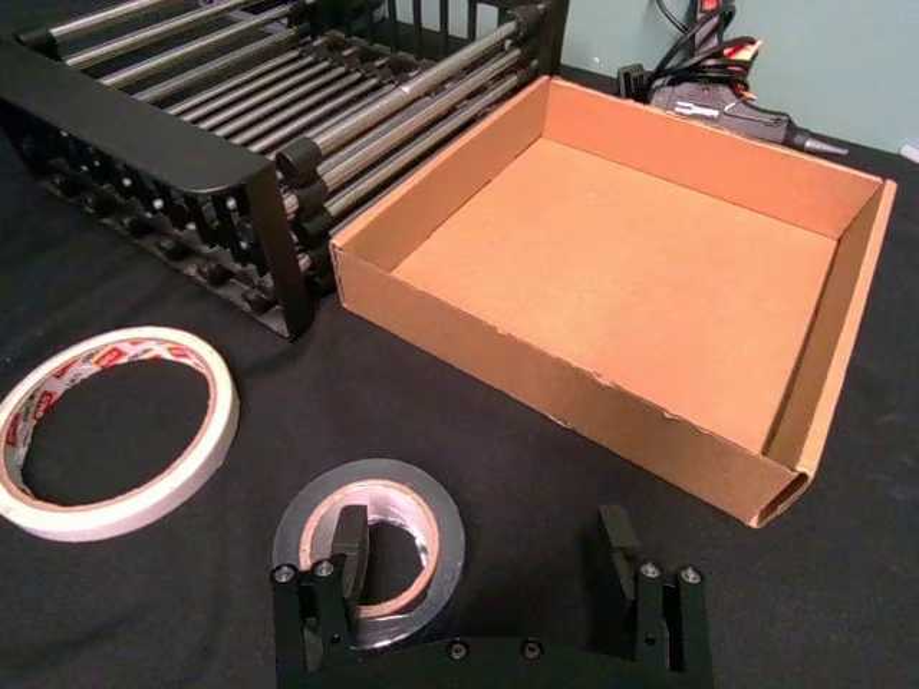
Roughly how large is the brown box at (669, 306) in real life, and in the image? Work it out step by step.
Actual size ≈ 20.2 cm
Opposite edges: (369, 211), (847, 362)
Size in the image = √((847 - 369)² + (362 - 211)²) = 501 px
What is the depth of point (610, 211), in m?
0.327
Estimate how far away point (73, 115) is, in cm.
21.8
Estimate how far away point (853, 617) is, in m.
0.186
